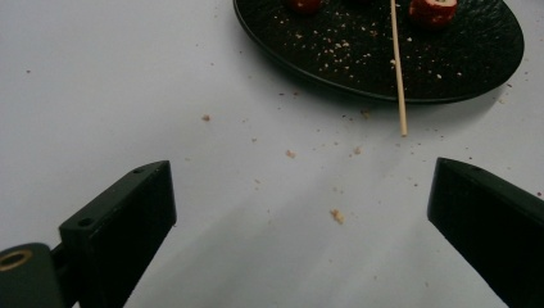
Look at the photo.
Q1. whether pixel <492, 143> is farther from the viewer than pixel <529, 202>
[1] Yes [2] No
A1. [1]

Q2. Estimate the distance between the camera and pixel <175, 82>.
[1] 18 cm [2] 26 cm
A2. [1]

Q3. Tell me whether pixel <497, 153> is closer to the camera than pixel <126, 50>.
[1] No [2] Yes
A3. [2]

Q4. In the actual world, pixel <126, 50> is how far from pixel <235, 116>?
[1] 14 cm [2] 20 cm [3] 10 cm [4] 28 cm
A4. [3]

Q5. At what distance from the camera does pixel <235, 116> appear?
[1] 9 cm [2] 17 cm
A5. [2]

Q6. Give the depth of pixel <241, 132> relative to the camera.
[1] 34 cm [2] 8 cm [3] 16 cm [4] 4 cm
A6. [3]

Q7. Distance of pixel <241, 132> relative to pixel <175, 82>?
[1] 6 cm [2] 9 cm
A7. [1]

